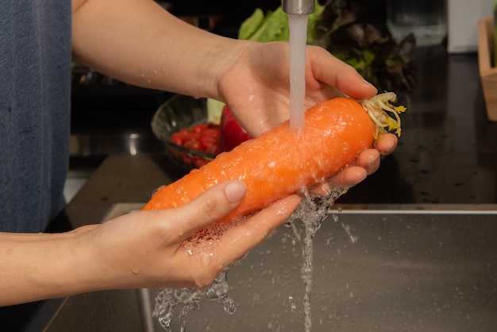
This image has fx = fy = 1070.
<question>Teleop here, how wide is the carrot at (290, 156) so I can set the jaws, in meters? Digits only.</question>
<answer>0.052</answer>
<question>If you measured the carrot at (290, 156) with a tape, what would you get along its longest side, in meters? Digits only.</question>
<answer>0.218</answer>
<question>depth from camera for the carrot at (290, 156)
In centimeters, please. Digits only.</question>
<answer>83.0</answer>
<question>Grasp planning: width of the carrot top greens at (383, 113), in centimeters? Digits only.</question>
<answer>3.6</answer>
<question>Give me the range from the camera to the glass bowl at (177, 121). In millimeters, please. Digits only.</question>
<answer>1204</answer>
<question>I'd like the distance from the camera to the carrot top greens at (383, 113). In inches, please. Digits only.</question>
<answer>33.8</answer>
